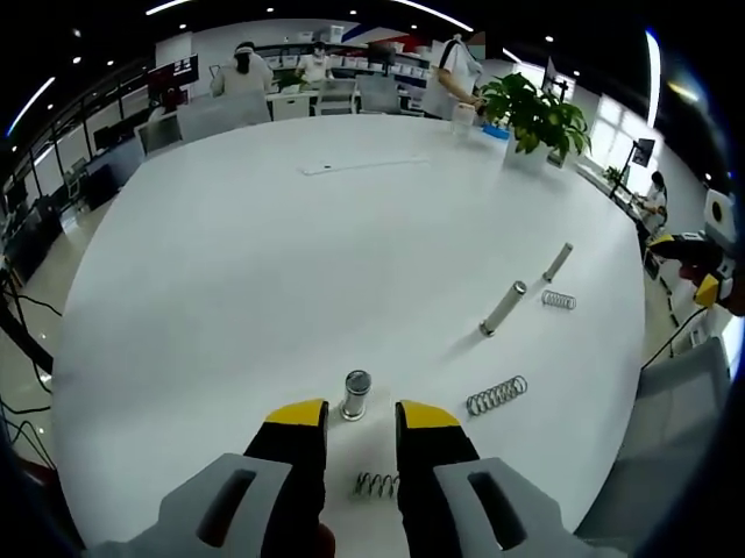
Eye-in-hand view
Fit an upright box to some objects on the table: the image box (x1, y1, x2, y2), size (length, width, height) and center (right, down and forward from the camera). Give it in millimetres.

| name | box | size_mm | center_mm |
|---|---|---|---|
| metal cylinder | [340, 370, 371, 421] | [14, 12, 58] | [-10, 66, 122] |

